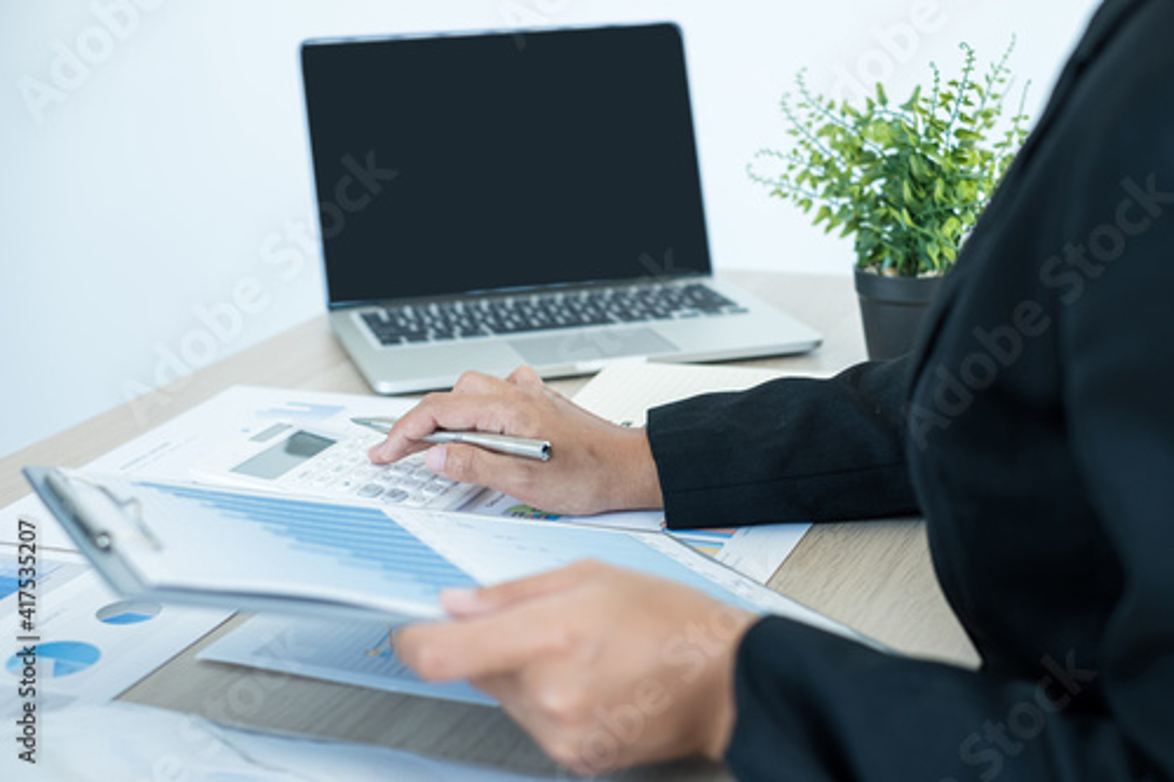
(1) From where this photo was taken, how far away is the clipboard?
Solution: 84.9 cm.
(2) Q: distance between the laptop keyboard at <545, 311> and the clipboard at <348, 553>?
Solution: 56.2 cm.
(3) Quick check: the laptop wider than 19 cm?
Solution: Yes.
